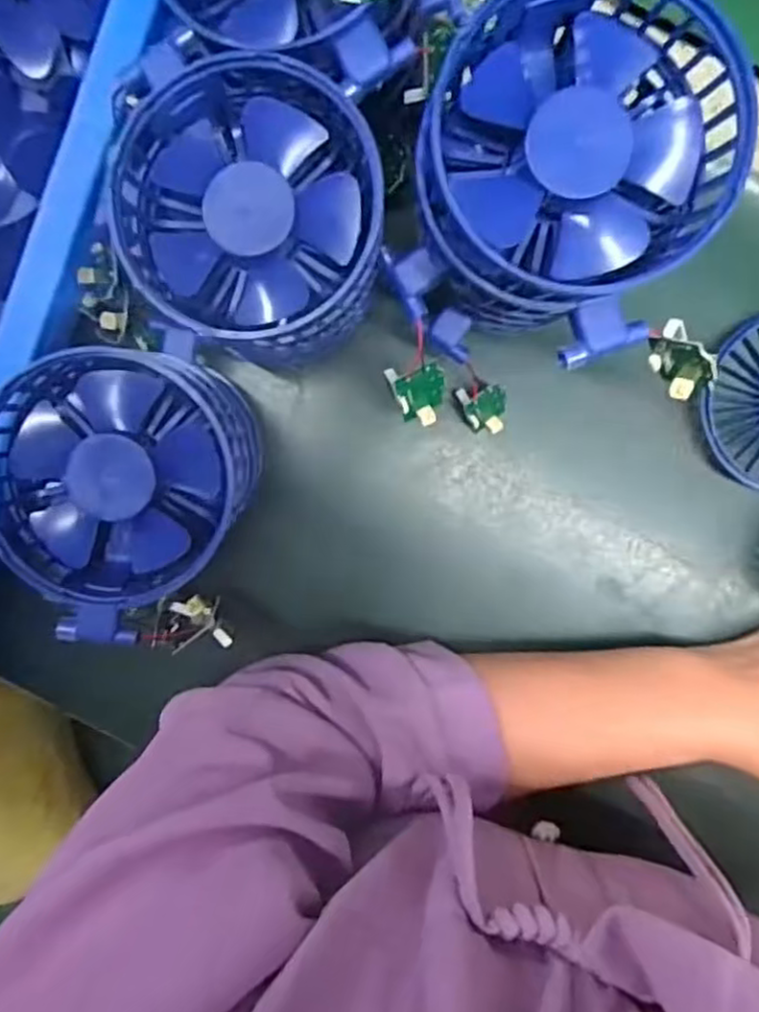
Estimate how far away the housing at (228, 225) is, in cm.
25.5
